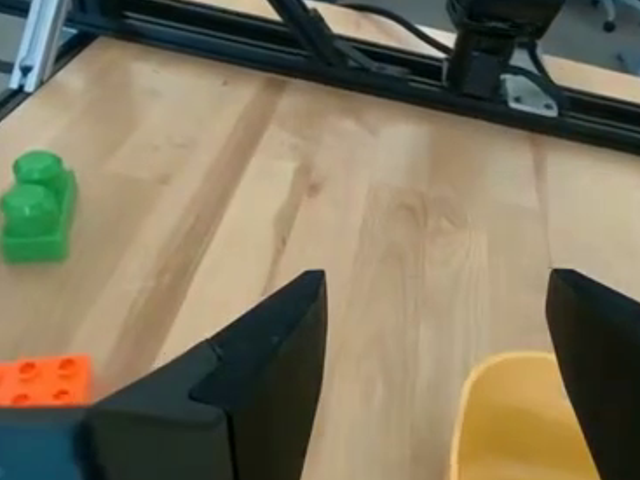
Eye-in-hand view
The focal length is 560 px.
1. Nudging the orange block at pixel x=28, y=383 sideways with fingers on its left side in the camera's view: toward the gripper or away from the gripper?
toward the gripper
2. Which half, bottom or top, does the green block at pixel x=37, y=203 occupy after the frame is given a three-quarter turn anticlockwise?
top
